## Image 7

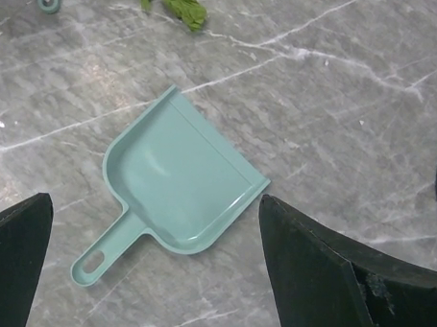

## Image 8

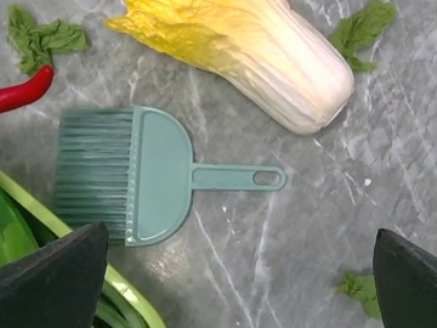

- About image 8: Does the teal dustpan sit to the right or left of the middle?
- Left
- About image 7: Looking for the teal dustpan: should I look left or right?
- Left
